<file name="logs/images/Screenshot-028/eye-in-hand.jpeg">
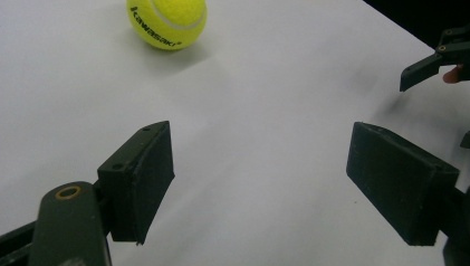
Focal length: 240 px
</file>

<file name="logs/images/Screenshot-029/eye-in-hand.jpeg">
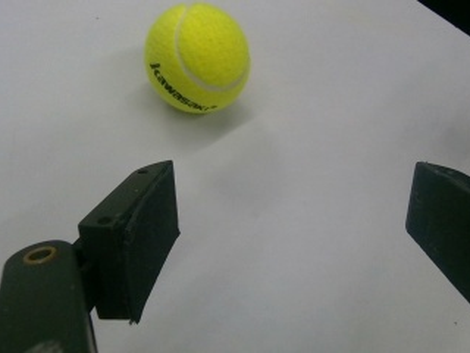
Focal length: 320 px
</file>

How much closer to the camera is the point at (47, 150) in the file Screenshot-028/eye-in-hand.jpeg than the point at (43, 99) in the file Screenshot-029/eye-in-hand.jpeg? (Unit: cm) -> 5.4 cm
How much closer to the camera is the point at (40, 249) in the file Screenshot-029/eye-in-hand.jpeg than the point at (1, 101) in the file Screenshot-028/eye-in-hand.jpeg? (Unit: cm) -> 9.5 cm
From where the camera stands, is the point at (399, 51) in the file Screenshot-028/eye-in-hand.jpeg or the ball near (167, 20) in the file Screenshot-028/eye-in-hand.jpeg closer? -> The ball near (167, 20) in the file Screenshot-028/eye-in-hand.jpeg
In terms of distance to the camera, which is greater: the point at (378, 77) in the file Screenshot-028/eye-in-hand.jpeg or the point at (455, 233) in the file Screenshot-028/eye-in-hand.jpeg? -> The point at (378, 77) in the file Screenshot-028/eye-in-hand.jpeg
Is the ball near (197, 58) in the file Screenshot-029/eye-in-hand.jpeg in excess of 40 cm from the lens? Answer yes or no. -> No
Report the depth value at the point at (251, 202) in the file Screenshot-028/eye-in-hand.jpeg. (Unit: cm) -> Approximately 17.8 cm
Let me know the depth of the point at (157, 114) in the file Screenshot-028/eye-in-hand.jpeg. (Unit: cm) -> Approximately 19.3 cm
